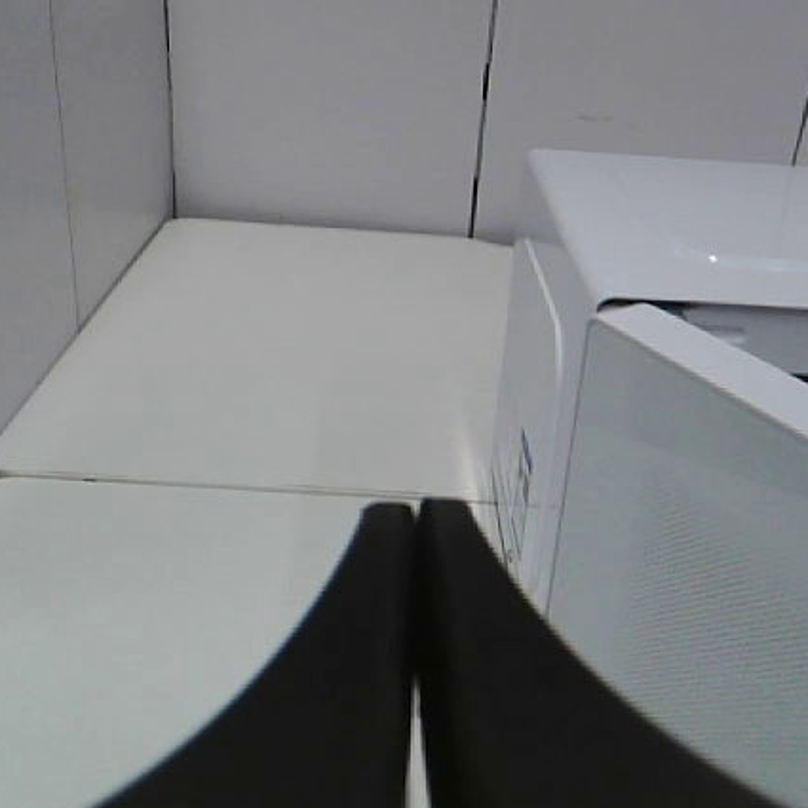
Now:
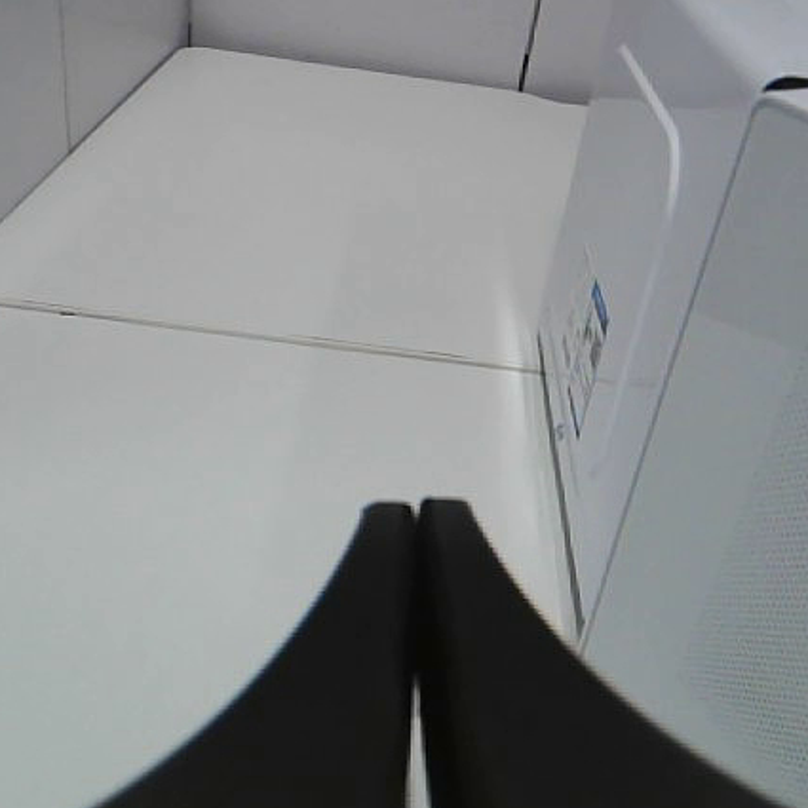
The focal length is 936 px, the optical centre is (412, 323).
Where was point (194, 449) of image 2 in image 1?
[205, 591]
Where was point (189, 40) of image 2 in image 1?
[174, 210]
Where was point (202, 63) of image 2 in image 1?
[190, 234]
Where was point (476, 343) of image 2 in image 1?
[439, 476]
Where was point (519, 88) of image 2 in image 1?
[470, 234]
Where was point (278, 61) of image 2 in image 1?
[256, 225]
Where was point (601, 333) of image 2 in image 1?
[528, 473]
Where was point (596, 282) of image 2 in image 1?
[522, 430]
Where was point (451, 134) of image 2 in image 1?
[412, 282]
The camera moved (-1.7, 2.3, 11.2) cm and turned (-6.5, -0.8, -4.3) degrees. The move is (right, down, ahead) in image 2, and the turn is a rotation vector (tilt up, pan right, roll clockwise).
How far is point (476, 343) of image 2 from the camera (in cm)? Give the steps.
In image 1: (439, 476)
Lens distortion: small
Corrected for the turn = (439, 476) rotated by (6.5, 0.8, 4.3) degrees = (444, 371)
Parallax in x = 444 - 476 = -32 px
Pixels from centre = 444 - 412 = 32 px
Depth = (focal length * move right - pixels from centre * move ahead) / parallax = (936 * (-1.7) - 32 * 11.2) / (-32) = (-1591.2 - 358.4) / (-32) = -1949.6 / (-32) = 60.9 cm
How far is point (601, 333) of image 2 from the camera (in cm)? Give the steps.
In image 1: (528, 473)
Lens distortion: small
Corrected for the turn = (528, 473) rotated by (6.5, 0.8, 4.3) degrees = (532, 374)
Parallax in x = 532 - 601 = -69 px
Pixels from centre = 532 - 412 = 120 px
Depth = (focal length * move right - pixels from centre * move ahead) / parallax = (936 * (-1.7) - 120 * 11.2) / (-69) = (-1591.2 - 1344) / (-69) = -2935.2 / (-69) = 42.5 cm
